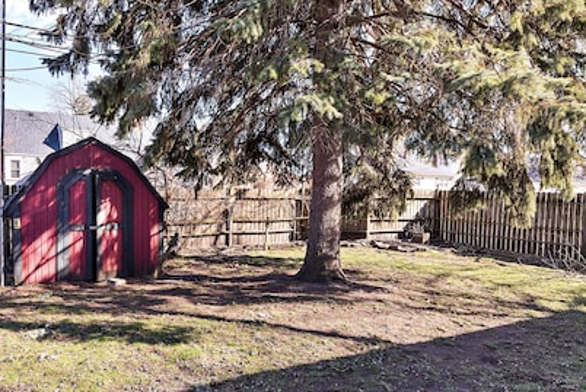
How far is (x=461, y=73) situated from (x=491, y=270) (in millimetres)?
6581

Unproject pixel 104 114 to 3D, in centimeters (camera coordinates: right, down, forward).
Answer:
(-289, -125, 732)

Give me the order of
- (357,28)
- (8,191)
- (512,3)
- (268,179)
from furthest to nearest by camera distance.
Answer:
1. (268,179)
2. (8,191)
3. (357,28)
4. (512,3)

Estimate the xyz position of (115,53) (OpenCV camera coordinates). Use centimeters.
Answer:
(-274, -221, 744)

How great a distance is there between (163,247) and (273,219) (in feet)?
14.4

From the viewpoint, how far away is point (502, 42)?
7.16 meters

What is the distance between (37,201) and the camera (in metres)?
8.03

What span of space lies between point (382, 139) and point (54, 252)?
19.2ft

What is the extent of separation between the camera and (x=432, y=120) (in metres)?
7.42

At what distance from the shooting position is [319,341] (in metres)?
5.50

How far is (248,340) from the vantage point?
214 inches

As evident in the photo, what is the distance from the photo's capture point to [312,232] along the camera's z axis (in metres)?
8.64

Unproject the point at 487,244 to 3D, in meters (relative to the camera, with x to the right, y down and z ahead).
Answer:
(5.57, 1.42, 15.24)

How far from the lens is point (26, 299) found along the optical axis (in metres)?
6.97

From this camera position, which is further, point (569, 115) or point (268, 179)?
point (268, 179)

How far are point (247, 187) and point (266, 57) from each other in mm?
7342

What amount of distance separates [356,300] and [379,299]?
16.7 inches

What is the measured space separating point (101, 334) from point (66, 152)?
4.09 m

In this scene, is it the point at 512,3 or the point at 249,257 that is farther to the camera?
the point at 249,257

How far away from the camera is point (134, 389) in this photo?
12.9ft

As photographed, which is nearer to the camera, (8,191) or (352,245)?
(8,191)

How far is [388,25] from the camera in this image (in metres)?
8.13

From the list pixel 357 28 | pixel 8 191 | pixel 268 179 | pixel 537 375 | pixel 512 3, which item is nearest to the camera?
pixel 537 375
